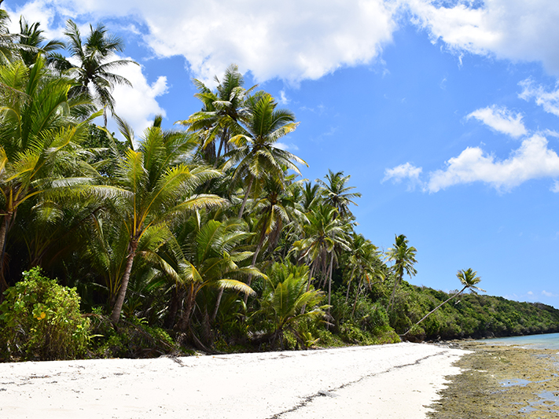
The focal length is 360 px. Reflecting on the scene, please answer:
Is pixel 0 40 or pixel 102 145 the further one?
pixel 102 145

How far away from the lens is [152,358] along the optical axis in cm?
1038

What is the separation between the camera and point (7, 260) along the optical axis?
10.1m

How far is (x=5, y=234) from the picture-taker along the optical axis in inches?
334

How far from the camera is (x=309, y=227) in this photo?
22.9 metres

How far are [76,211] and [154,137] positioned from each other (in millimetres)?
3239

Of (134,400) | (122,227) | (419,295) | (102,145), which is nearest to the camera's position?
(134,400)

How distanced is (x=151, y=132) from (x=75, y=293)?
4.88 meters

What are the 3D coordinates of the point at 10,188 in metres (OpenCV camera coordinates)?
(-6.10, -0.48, 8.30)

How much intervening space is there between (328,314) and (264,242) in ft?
30.4

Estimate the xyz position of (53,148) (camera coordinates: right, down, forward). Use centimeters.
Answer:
(-536, -146, 867)

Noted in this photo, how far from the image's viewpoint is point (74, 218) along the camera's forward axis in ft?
36.1

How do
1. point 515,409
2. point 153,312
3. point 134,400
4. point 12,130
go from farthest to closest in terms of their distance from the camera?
point 153,312, point 12,130, point 515,409, point 134,400

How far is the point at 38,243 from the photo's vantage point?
33.6 feet

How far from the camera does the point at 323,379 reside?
28.5ft

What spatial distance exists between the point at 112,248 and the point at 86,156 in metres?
3.05

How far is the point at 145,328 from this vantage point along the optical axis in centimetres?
1096

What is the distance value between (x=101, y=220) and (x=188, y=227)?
305 cm

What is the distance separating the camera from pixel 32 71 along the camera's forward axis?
8957 millimetres

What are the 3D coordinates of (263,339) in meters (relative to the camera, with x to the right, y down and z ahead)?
(-0.70, 5.86, 16.19)

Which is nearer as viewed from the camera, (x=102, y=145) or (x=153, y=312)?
(x=153, y=312)

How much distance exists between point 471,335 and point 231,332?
47970 millimetres

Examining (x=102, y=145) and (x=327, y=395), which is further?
(x=102, y=145)
